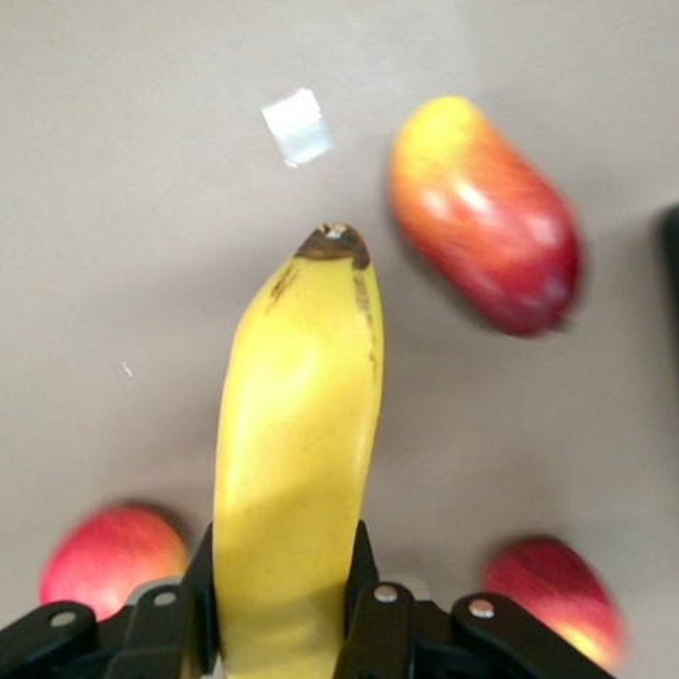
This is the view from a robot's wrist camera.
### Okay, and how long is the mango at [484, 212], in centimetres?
In the real world, the longest dimension of the mango at [484, 212] is about 11.3 cm.

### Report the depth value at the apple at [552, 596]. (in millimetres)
The distance between the lens and the apple at [552, 596] is 295 mm.

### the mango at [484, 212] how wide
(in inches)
The physical width of the mango at [484, 212] comes out to 2.4 in.

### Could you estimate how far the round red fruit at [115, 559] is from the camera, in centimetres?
The distance between the lens and the round red fruit at [115, 559] is 28.8 cm.

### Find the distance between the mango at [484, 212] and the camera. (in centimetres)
Seen from the camera, the mango at [484, 212] lies at a depth of 23.5 cm.

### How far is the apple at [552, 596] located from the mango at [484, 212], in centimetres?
Straight-line distance, the apple at [552, 596] to the mango at [484, 212]: 20.9 cm.

